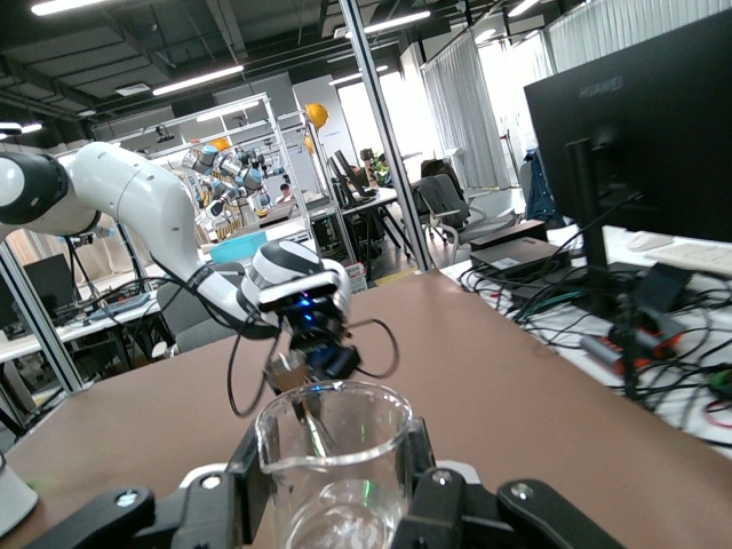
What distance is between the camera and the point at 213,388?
1056 mm

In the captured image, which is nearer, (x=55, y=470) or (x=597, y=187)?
(x=597, y=187)

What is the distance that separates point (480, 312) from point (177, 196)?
66.6 cm

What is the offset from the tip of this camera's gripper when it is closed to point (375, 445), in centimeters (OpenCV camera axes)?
(1.3, 0.3, -0.1)

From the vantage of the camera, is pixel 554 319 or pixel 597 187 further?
pixel 554 319

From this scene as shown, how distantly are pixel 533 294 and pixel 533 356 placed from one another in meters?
0.223

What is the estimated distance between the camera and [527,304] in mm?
922

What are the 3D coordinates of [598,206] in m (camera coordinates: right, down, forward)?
(0.421, -0.128, 0.806)

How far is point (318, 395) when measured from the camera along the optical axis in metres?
0.164

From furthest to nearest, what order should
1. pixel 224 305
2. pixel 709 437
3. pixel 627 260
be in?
pixel 627 260, pixel 224 305, pixel 709 437

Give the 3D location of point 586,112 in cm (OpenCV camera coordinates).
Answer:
(40.5, -30.5, 81.9)

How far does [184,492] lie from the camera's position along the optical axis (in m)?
0.118

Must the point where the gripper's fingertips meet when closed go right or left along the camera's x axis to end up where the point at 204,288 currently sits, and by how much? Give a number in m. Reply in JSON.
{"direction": "left", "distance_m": 0.248}

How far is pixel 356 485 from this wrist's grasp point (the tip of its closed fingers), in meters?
0.032

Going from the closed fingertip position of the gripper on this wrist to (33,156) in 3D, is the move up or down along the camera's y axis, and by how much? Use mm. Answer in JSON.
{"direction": "up", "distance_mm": 231}

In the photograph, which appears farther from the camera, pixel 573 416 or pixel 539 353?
pixel 539 353

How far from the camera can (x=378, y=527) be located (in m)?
0.137

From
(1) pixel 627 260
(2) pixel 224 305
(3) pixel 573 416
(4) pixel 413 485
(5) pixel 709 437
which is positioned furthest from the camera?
(1) pixel 627 260

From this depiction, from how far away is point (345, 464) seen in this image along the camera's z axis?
0.429 feet

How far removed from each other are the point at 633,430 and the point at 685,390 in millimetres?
110

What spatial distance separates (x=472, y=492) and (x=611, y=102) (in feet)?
2.698

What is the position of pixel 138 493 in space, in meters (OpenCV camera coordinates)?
(-0.057, 0.054, 0.108)

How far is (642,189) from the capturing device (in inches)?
29.90

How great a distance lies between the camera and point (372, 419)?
0.163m

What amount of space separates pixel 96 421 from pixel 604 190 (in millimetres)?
1248

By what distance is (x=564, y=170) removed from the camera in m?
0.959

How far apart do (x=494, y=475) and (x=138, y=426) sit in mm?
805
